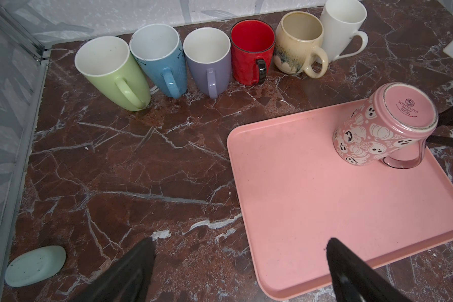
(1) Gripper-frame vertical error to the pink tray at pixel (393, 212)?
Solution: 5in down
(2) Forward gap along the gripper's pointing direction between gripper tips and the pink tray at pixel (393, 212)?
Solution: about 6in
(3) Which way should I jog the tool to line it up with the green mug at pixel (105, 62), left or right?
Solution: left
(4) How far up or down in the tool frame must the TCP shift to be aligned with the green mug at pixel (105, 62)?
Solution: 3in up
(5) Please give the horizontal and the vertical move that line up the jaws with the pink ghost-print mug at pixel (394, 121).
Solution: 8in to the right / 1in up
